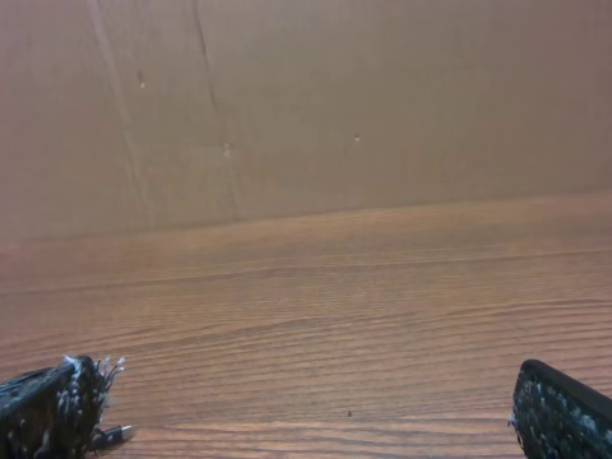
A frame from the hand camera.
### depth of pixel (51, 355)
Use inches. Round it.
About 16 in.

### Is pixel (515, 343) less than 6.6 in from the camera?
no

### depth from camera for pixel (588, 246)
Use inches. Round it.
I'd say 18 in.

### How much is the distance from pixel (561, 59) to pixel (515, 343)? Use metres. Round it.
0.40 m

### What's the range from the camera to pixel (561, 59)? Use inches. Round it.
Close to 21 in.

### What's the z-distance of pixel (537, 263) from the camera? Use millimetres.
I'd say 441 mm.

